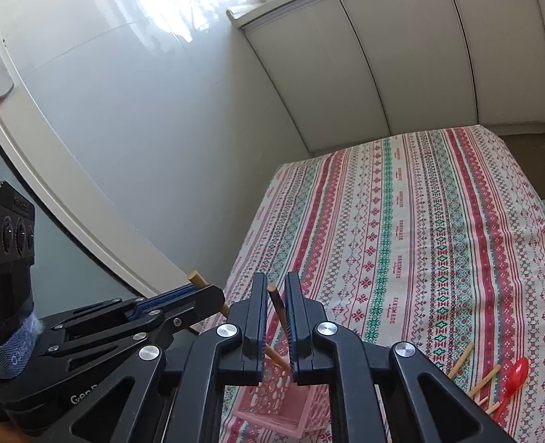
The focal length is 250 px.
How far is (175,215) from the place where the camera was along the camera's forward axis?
56.1cm

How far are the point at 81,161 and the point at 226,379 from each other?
49.0 centimetres

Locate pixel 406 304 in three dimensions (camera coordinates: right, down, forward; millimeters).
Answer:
(177, 110, 289)

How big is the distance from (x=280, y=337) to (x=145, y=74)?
633 millimetres

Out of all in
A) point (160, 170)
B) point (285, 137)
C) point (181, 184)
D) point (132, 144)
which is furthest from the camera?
point (285, 137)

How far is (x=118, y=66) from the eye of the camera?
1.370 ft

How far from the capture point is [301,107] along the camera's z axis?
994 mm

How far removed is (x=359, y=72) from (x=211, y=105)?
55.7cm

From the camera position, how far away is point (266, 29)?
76.0 centimetres

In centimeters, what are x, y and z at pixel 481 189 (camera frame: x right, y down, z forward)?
(36.3, -5.3, 32.7)

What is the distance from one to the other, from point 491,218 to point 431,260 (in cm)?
12.8

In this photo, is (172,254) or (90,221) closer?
(90,221)

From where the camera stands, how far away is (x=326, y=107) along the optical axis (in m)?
0.954

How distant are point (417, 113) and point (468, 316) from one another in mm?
858

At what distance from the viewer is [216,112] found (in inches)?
27.02

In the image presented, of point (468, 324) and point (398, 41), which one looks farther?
point (398, 41)

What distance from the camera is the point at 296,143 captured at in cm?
107.8

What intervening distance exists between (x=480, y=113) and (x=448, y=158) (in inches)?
23.70

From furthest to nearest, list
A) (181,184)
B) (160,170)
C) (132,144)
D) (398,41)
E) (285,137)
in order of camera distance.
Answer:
1. (285,137)
2. (398,41)
3. (181,184)
4. (160,170)
5. (132,144)

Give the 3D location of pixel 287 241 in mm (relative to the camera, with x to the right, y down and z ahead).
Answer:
(28, 39, 487)

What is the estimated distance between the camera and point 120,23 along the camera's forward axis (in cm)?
39.6

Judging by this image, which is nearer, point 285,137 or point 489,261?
point 489,261

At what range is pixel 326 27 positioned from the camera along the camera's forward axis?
0.688 meters
